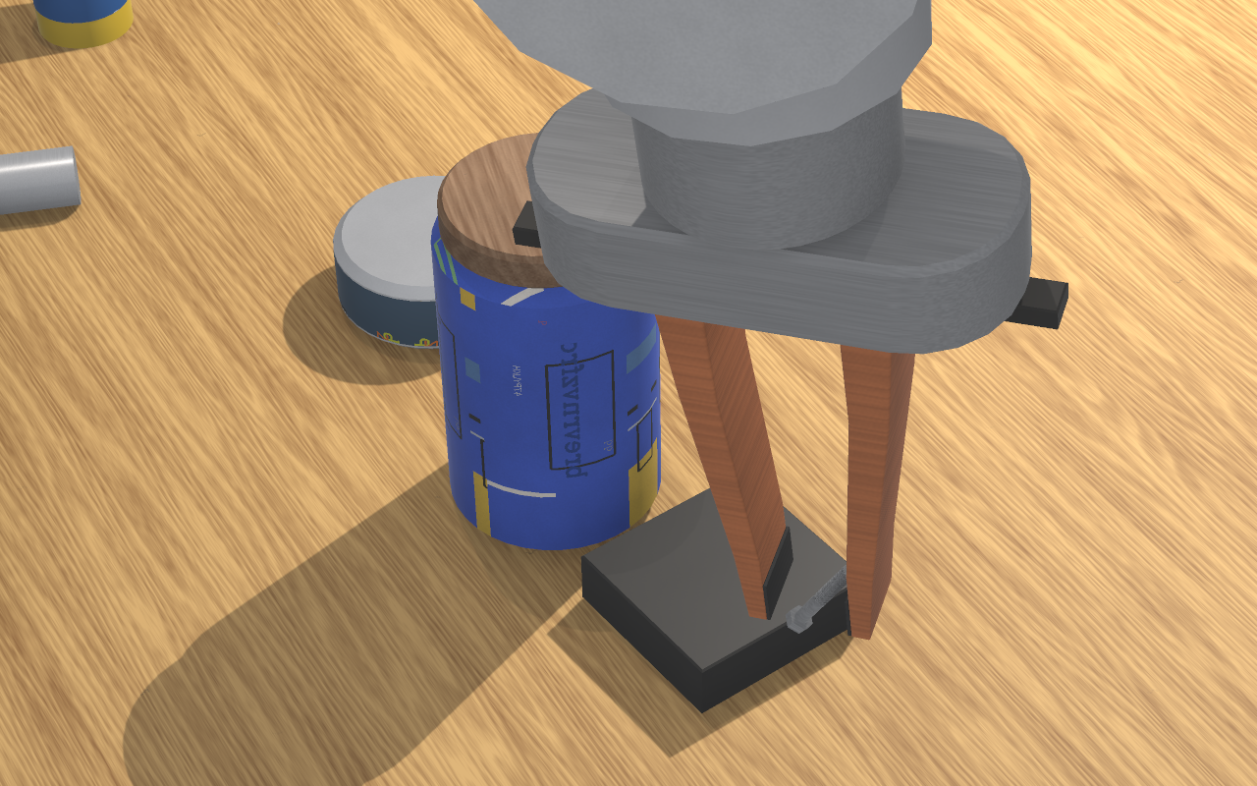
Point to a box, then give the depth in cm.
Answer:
[701, 600], 104.1 cm

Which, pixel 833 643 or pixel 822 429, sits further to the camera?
pixel 822 429

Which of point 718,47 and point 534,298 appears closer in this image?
point 718,47

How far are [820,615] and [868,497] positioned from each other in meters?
0.37

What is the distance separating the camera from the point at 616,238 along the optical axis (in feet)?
2.02

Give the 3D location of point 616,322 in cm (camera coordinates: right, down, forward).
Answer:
(-0.5, -2.6, 102.1)

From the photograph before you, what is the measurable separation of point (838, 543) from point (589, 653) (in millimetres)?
114

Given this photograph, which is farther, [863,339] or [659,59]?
[863,339]

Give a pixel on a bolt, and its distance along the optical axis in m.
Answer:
[804,613], 0.738 m

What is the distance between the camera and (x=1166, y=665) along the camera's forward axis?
1045mm

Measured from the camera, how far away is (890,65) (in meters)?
0.57

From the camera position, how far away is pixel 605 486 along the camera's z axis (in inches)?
42.20

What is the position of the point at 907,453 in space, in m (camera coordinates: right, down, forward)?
(0.115, 0.025, 1.135)

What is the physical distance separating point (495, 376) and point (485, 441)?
3.7 centimetres

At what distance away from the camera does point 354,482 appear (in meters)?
1.13

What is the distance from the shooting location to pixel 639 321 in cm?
103.3

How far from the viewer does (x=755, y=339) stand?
1190 millimetres

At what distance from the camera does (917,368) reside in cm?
117.4

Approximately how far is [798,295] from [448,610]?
0.49 m
